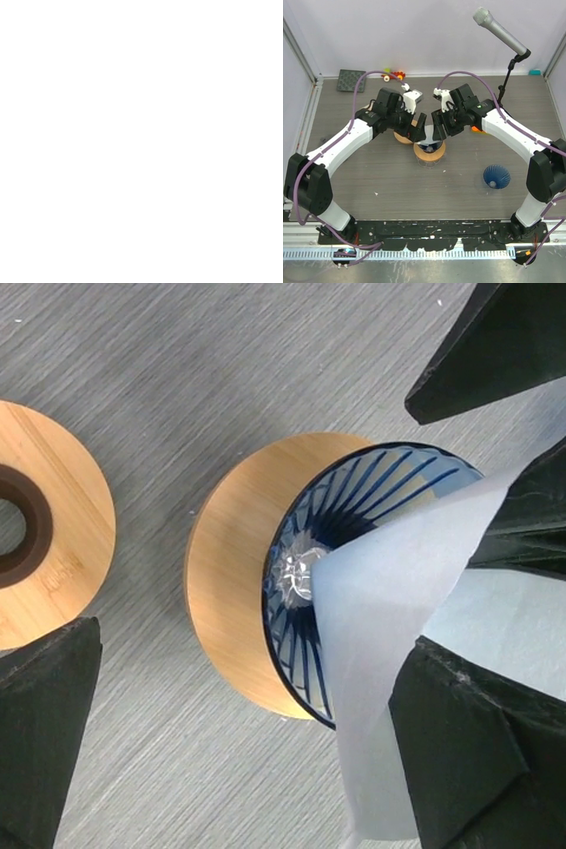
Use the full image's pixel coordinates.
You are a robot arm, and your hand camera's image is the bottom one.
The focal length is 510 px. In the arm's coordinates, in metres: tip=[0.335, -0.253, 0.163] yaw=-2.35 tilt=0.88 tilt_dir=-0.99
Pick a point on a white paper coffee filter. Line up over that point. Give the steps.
White paper coffee filter: at (401, 625)
Spot straight below the gripper: (208, 612)
Offset right in the picture: about 0.030 m
Offset up in the picture: about 0.005 m (measured in the arm's xy plane; from this camera angle, the point appears below the landing spot)
Picture right, in the arm's axes = (cos(yaw), sin(yaw)) = (cos(-2.35), sin(-2.35)) = (-0.703, -0.711)
Picture up, in the arm's axes = (-sin(yaw), cos(yaw)) = (0.711, -0.703)
Move = offset right * picture right + offset up * picture up = 0.030 * (-0.703, -0.711) + 0.005 * (0.711, -0.703) = (-0.018, -0.025) m
Goal = tip + move = (0.335, -0.253) + (-0.018, -0.025) = (0.317, -0.278) m
Distance to move = sqrt((-0.018)^2 + (-0.025)^2) = 0.031 m
Lined up to begin with (within 0.02 m)? 0.031 >= 0.02, so no
